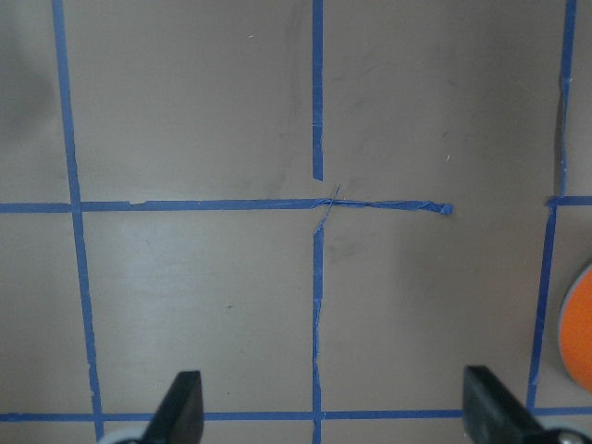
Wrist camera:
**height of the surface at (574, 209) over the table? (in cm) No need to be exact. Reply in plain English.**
Measured up from the table, the surface at (574, 209) is at 0 centimetres.

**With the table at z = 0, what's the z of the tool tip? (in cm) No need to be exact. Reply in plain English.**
The tool tip's height over the table is 28 centimetres.

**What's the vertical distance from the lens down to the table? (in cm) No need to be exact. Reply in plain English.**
The lens's height over the table is 43 centimetres.

